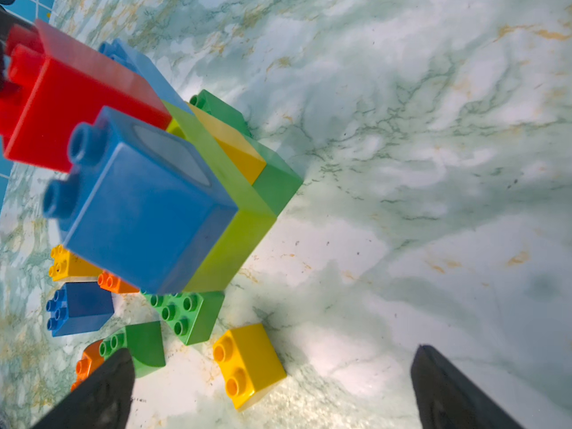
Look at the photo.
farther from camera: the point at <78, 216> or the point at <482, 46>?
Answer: the point at <482, 46>
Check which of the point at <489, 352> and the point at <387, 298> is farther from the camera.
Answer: the point at <387, 298>
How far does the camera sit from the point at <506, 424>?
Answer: 7.2 cm
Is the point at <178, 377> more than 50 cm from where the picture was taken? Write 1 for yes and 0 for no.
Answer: 0
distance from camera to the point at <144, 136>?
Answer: 7.3 cm
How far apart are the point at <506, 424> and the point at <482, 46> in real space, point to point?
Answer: 14.2 cm
